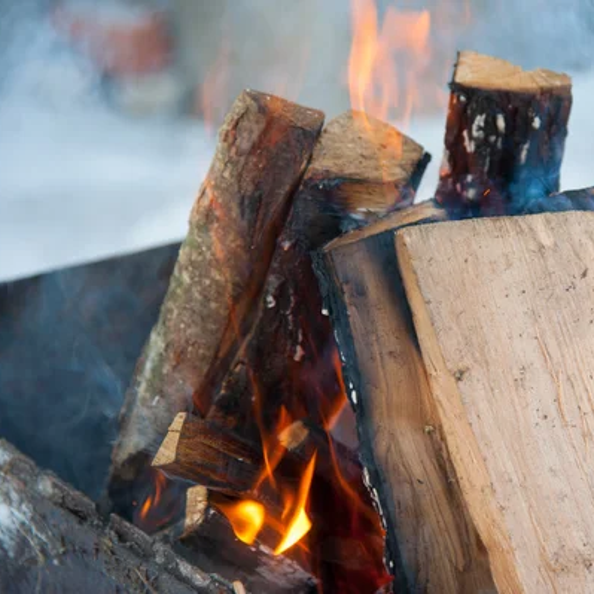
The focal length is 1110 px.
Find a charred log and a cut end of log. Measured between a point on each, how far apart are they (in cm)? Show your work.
Charred log: pixel (216, 270), depth ≈ 80.5 cm
Cut end of log: pixel (366, 164), depth ≈ 79.3 cm
Gap across the image ≈ 13.3 cm
Depth gap = 80.5 − 79.3 = 1.2 cm
Total distance = √(gap across the image² + depth gap²) = √(13.3² + 1.2²) = 13.4 cm
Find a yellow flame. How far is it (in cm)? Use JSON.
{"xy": [299, 511], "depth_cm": 77.5}
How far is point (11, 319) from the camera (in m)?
0.93
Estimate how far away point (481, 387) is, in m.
0.66
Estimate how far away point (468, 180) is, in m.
0.81
